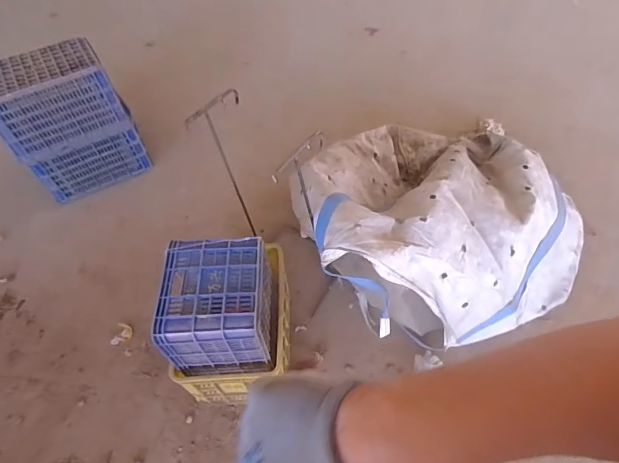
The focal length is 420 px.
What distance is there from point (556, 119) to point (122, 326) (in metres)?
2.55

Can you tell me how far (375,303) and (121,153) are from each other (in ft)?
4.80

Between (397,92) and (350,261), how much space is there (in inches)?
58.95

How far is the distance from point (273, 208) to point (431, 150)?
826 mm

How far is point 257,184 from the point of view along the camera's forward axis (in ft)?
8.13

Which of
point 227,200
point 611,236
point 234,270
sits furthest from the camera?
point 227,200

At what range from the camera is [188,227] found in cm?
212.6

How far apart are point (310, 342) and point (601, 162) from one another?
1.89 meters

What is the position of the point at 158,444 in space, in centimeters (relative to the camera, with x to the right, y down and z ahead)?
(-52.8, 75.0, 141.3)

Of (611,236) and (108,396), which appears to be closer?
(108,396)

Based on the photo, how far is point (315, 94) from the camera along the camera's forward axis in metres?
2.60

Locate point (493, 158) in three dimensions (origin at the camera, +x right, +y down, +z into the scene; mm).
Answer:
(744, -292, 1684)

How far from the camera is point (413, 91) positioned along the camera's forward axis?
2.68 m

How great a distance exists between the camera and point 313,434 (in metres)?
0.24

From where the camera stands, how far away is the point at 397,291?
1572mm

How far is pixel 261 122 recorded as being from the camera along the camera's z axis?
245.2cm

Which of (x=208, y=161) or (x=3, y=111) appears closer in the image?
(x=3, y=111)

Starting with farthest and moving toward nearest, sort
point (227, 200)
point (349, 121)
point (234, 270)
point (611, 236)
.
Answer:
point (349, 121) → point (227, 200) → point (611, 236) → point (234, 270)

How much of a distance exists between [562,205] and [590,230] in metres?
0.44

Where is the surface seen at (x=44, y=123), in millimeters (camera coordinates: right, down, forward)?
(-1099, -440, 1838)

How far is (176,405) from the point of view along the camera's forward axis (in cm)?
147.5

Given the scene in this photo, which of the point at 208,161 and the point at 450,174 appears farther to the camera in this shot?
the point at 208,161

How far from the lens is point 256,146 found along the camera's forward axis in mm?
2459
